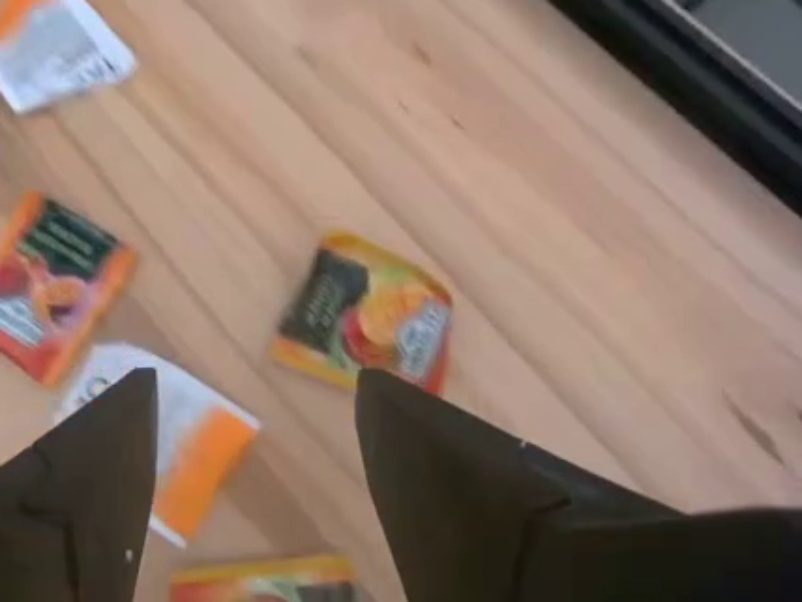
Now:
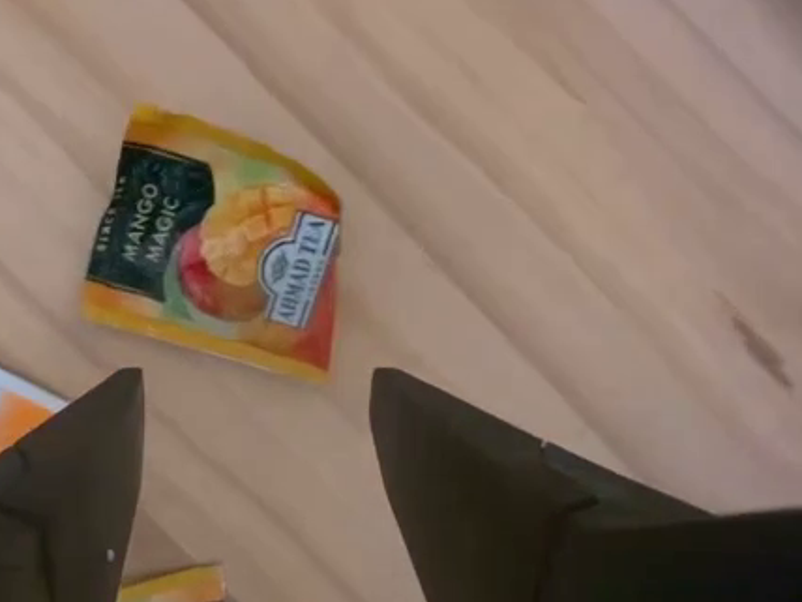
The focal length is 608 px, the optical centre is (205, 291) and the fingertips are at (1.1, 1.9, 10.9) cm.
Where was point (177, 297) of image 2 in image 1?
[338, 351]
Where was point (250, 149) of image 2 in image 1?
[395, 261]
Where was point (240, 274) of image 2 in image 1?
[384, 339]
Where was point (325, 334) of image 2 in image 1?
[436, 382]
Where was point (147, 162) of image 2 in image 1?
[330, 263]
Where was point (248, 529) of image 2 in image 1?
[371, 527]
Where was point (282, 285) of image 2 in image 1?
[412, 347]
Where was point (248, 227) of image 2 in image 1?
[391, 309]
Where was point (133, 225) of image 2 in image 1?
[315, 302]
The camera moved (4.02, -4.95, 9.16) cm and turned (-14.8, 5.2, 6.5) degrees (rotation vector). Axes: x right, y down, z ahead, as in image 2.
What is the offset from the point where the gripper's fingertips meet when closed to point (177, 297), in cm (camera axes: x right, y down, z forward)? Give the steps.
Match in image 1: (338, 351)
Lens distortion: small
Without the rotation = (338, 351) rotated by (14.8, -5.2, -6.5) degrees = (279, 181)
Disparity in y = 181 - 297 = -116 px
Pixels from centre = 181 - 291 = -110 px
Depth = (focal length * move down - pixels from centre * move ahead) / disparity = (608 * (-4.95) - (-110) * 9.16) / (-116) = (-3009.6 - (-1007.6)) / (-116) = -2002 / (-116) = 17.3 cm
Right of the camera = (x - centre x) * depth / focal length = (177 - 205) * 17.3 / 608 = -0.8 cm
Down from the camera = (y - centre y) * depth / focal length = (297 - 291) * 17.3 / 608 = 0.2 cm
Offset = (right, down, depth) - fingertips = (-0.8, 0.2, 17.3) - (1.1, 1.9, 10.9) = (-1.9, -1.7, 6.4) cm
Between the fingers? no
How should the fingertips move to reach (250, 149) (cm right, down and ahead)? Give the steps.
Match in image 1: (395, 261)
Lens distortion: small
Without the rotation = (395, 261) rotated by (14.8, -5.2, -6.5) degrees = (330, 82)
Disparity in x = 330 - 250 = 80 px
Pixels from centre = 330 - 205 = 125 px
Depth = (focal length * move right - pixels from centre * move ahead) / disparity = (608 * 4.02 - 125 * 9.16) / 80 = (2444.16 - 1145) / 80 = 1299.16 / 80 = 16.2 cm
Right of the camera = (x - centre x) * depth / focal length = (250 - 205) * 16.2 / 608 = 1.2 cm
Down from the camera = (y - centre y) * depth / focal length = (149 - 291) * 16.2 / 608 = -3.8 cm
Offset = (right, down, depth) - fingertips = (1.2, -3.8, 16.2) - (1.1, 1.9, 10.9) = (0.1, -5.7, 5.3) cm
Between the fingers? no
